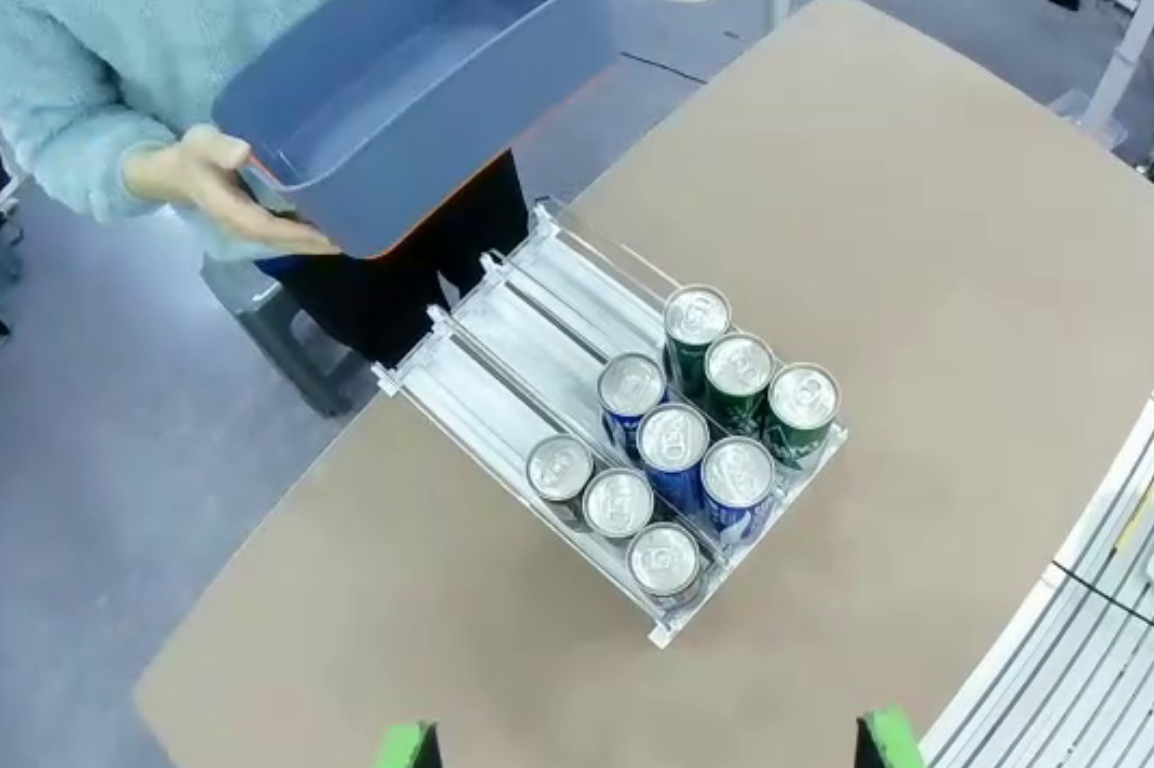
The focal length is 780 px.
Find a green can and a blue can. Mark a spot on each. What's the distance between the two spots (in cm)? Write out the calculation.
Green can: at (740, 363), depth ≈ 55.8 cm
Blue can: at (630, 380), depth ≈ 56.4 cm
Gap in the image plane ≈ 8.1 cm
Depth gap = 56.4 - 55.8 = 0.6 cm
Distance = √(gap in the image plane² + depth gap²) = √(8.1² + 0.6²) = 8.1 cm
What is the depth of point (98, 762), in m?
1.532
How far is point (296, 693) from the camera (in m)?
0.667
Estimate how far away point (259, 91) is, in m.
0.493
